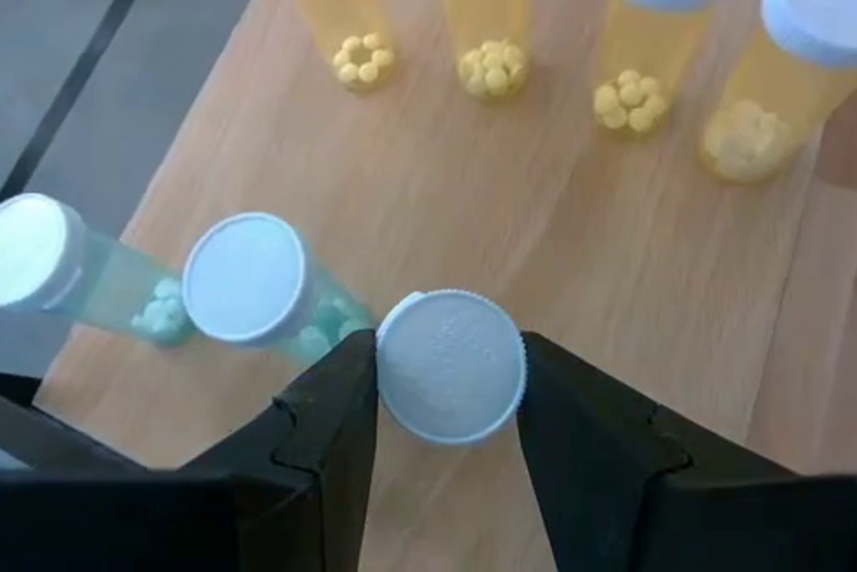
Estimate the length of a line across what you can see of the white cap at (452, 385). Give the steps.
True span ~ 2.6 cm
Endpoints: (452, 290), (452, 444)
Span in pixels = 444 - 290 = 154 px
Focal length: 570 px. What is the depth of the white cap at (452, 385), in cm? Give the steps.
Distance = focal length * true span / span in pixels = 570 * 2.6 / 154 = 9.6 cm
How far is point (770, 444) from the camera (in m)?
0.260
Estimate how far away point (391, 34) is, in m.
0.190
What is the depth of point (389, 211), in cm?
17.5
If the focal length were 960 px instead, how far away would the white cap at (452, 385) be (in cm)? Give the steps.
Distance = focal length * true span / span in pixels = 960 * 2.6 / 154 = 16.2 cm
